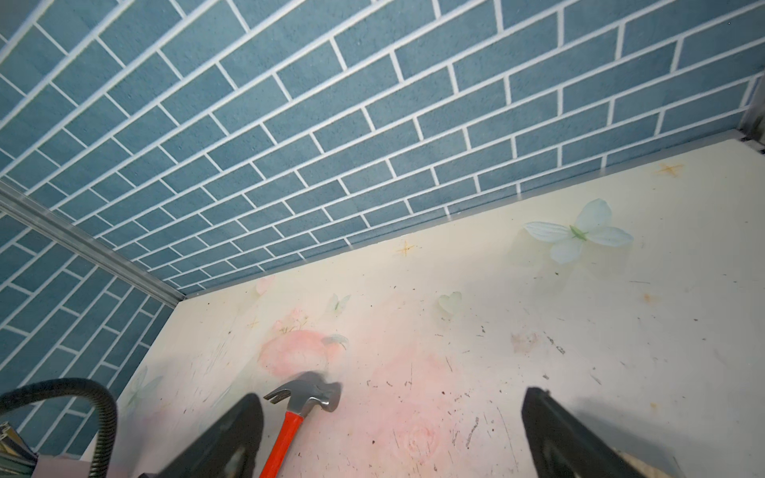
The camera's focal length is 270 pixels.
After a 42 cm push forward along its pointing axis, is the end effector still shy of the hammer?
Nope.
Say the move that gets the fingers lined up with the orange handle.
Left: 12.2 cm, down: 25.0 cm.
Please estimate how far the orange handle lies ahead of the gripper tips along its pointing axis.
15.4 cm.
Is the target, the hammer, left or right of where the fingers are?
Left.
